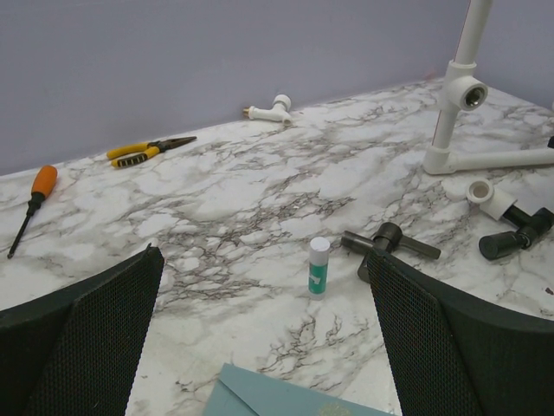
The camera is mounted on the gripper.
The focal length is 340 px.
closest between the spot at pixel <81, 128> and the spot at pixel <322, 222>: the spot at pixel <322, 222>
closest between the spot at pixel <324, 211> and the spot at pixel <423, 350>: the spot at pixel <423, 350>
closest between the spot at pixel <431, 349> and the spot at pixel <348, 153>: the spot at pixel <431, 349>
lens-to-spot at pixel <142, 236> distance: 46.5 cm
